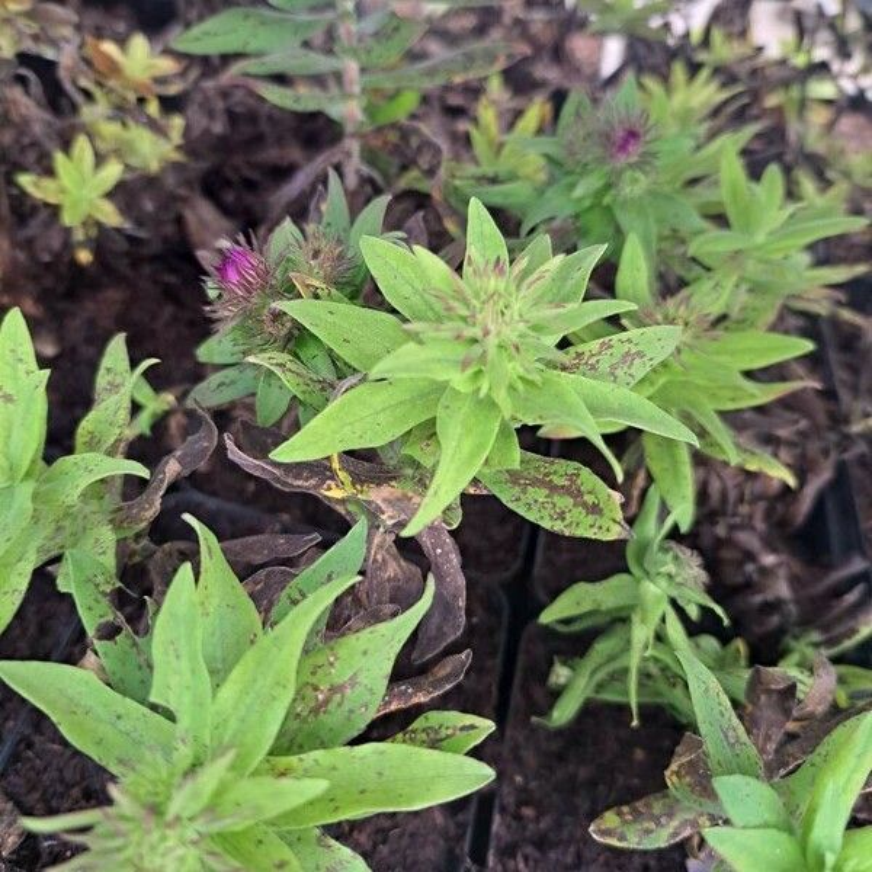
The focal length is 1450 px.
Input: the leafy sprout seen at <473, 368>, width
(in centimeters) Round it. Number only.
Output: 9
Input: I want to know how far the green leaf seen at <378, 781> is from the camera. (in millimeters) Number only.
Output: 308
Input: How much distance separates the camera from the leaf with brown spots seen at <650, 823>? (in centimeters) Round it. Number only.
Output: 36
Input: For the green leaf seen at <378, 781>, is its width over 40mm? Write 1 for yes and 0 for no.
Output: 0
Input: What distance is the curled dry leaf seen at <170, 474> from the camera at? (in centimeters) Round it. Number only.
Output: 37
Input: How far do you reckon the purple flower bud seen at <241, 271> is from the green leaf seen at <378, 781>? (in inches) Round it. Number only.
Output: 5
